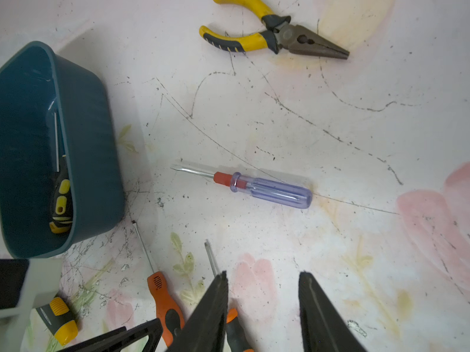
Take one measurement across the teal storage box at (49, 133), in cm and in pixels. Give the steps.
Physical span ≈ 23.5 cm
Opposite edges: (35, 41), (68, 248)
Span in pixels = √((68 − 35)² + (248 − 41)²) = 210 px
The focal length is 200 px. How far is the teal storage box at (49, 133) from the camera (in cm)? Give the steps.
Depth = focal length × physical span ÷ span in pixels = 200 × 23.5 ÷ 210 = 22.4 cm
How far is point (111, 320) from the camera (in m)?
0.291
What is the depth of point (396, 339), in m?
0.172
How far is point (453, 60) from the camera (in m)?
0.159
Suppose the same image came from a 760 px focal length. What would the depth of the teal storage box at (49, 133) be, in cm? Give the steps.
Depth = focal length × physical span ÷ span in pixels = 760 × 23.5 ÷ 210 = 85.0 cm
